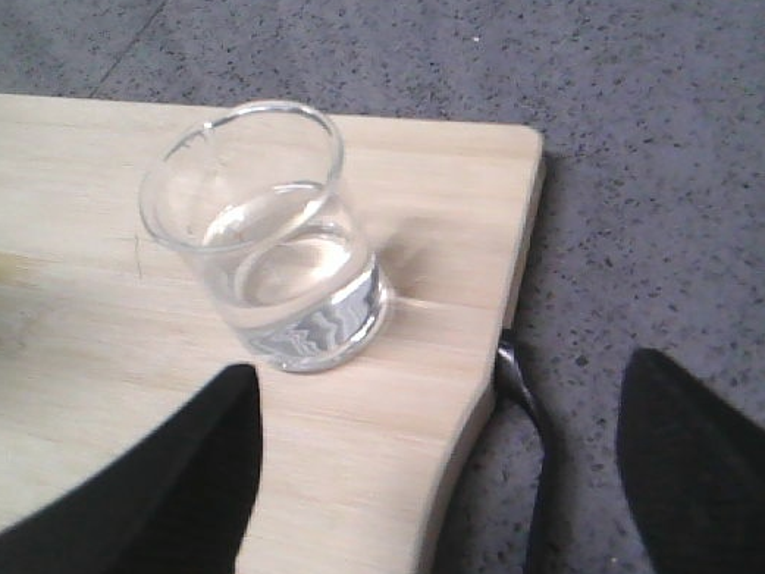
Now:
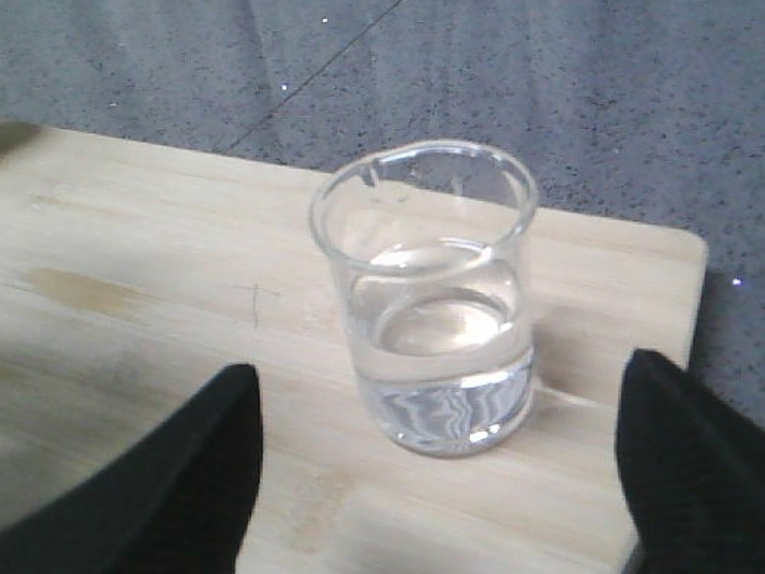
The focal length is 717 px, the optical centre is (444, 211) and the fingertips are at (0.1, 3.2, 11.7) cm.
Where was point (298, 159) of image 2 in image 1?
[169, 87]
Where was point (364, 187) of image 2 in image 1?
[189, 155]
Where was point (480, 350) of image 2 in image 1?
[335, 277]
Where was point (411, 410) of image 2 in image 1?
[283, 341]
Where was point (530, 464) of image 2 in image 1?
[385, 367]
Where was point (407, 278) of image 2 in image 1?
[249, 242]
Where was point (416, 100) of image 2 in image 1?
[282, 3]
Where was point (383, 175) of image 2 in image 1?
[207, 139]
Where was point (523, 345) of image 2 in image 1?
[364, 261]
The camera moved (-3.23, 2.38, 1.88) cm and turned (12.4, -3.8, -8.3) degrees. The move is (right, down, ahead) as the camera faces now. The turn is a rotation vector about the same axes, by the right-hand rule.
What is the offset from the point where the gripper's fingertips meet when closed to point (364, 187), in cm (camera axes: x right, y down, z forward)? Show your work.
Same point in image 1: (189, 155)
Lens distortion: small
Corrected for the turn = (189, 155) rotated by (-12.4, 3.8, 8.3) degrees = (240, 278)
Shift in x = 240 - 364 = -124 px
Pixels from centre = 240 - 444 = -204 px
Depth = (focal length * move right - pixels from centre * move ahead) / shift = (717 * (-3.23) - (-204) * 1.88) / (-124) = (-2315.91 - (-383.52)) / (-124) = -1932.39 / (-124) = 15.6 cm
Right of the camera = (x - centre x) * depth / focal length = (364 - 444) * 15.6 / 717 = -1.7 cm
Down from the camera = (y - centre y) * depth / focal length = (187 - 211) * 15.6 / 717 = -0.5 cm
Offset = (right, down, depth) - fingertips = (-1.7, -0.5, 15.6) - (0.1, 3.2, 11.7) = (-1.8, -3.7, 3.9) cm
Between the fingers? no
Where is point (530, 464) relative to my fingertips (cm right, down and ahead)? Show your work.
Same point in image 1: (385, 367)
Lens distortion: small
Corrected for the turn = (385, 367) rotated by (-12.4, 3.8, 8.3) degrees = (395, 531)
Shift in x = 395 - 530 = -135 px
Pixels from centre = 395 - 444 = -49 px
Depth = (focal length * move right - pixels from centre * move ahead) / shift = (717 * (-3.23) - (-49) * 1.88) / (-135) = (-2315.91 - (-92.12)) / (-135) = -2223.79 / (-135) = 16.5 cm
Right of the camera = (x - centre x) * depth / focal length = (530 - 444) * 16.5 / 717 = 2.0 cm
Down from the camera = (y - centre y) * depth / focal length = (464 - 211) * 16.5 / 717 = 5.8 cm
Offset = (right, down, depth) - fingertips = (2.0, 5.8, 16.5) - (0.1, 3.2, 11.7) = (1.9, 2.6, 4.8) cm
Between the fingers? no
